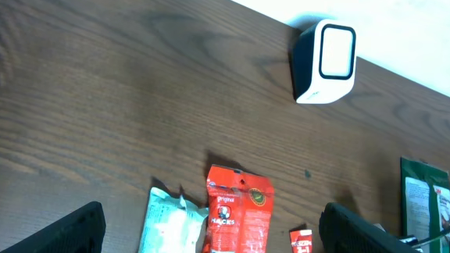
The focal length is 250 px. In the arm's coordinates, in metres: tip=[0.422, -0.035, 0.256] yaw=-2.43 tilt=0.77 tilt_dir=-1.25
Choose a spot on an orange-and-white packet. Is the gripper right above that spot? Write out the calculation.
Orange-and-white packet: pixel (301, 236)
Going straight down, the gripper lands at: (139, 196)
Offset right in the image ≈ 0.253 m
Offset up in the image ≈ -0.061 m
Image right, in the arm's axes = (cos(yaw), sin(yaw)) = (cos(-2.43), sin(-2.43)) = (-0.757, -0.653)
Image up, in the arm's axes = (-sin(yaw), cos(yaw)) = (0.653, -0.757)
Move = offset right × image right + offset up × image up = 0.253 × (-0.757, -0.653) + (-0.061) × (0.653, -0.757) = (-0.231, -0.119) m
Goal = tip + move = (0.422, -0.035) + (-0.231, -0.119) = (0.191, -0.154) m
Length of the move = √((-0.231)² + (-0.119)²) = 0.260 m
Lined up (within 0.02 m)? 0.260 ≥ 0.02, so no
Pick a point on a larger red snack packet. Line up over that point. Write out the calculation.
Larger red snack packet: pixel (241, 190)
Going straight down, the gripper lands at: (139, 196)
Offset right in the image ≈ 0.133 m
Offset up in the image ≈ 0.011 m
Image right, in the arm's axes = (cos(yaw), sin(yaw)) = (cos(-2.43), sin(-2.43)) = (-0.757, -0.653)
Image up, in the arm's axes = (-sin(yaw), cos(yaw)) = (0.653, -0.757)
Move = offset right × image right + offset up × image up = 0.133 × (-0.757, -0.653) + 0.011 × (0.653, -0.757) = (-0.093, -0.095) m
Goal = tip + move = (0.422, -0.035) + (-0.093, -0.095) = (0.329, -0.130) m
Length of the move = √((-0.093)² + (-0.095)²) = 0.133 m
Lined up before moving (within 0.02 m)? 0.133 ≥ 0.02, so no
